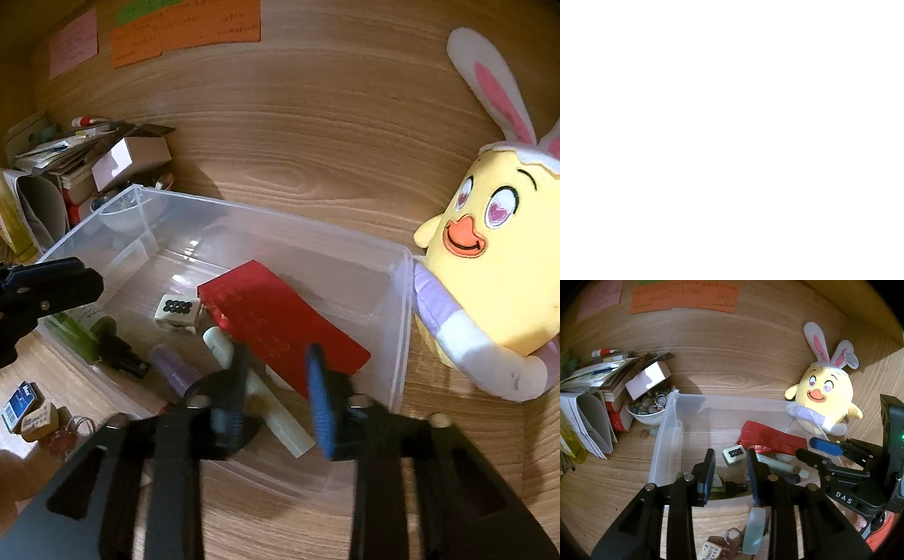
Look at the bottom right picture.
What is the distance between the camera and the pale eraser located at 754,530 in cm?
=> 12.4 centimeters
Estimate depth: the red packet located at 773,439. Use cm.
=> 22.1 centimeters
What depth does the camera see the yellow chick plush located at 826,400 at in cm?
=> 22.6 centimeters
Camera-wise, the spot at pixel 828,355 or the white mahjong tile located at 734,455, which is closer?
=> the white mahjong tile located at 734,455
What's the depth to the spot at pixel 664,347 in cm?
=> 20.8 centimeters
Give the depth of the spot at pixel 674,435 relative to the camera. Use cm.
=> 19.8 centimeters
